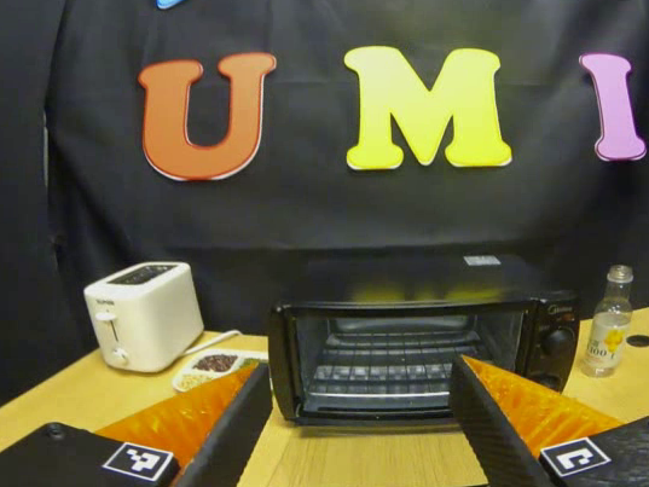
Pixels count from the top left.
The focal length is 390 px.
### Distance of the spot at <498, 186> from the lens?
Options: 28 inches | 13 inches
28 inches

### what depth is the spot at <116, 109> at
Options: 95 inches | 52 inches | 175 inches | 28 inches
28 inches

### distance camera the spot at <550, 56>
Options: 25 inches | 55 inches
25 inches

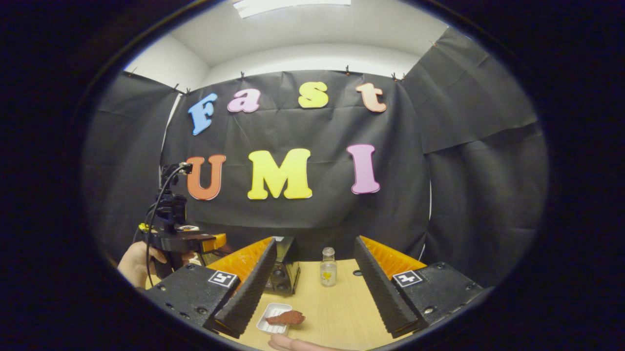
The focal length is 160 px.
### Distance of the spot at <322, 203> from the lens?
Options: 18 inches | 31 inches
31 inches

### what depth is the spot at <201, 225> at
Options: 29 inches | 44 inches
29 inches

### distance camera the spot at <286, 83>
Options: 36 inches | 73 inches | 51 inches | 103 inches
36 inches

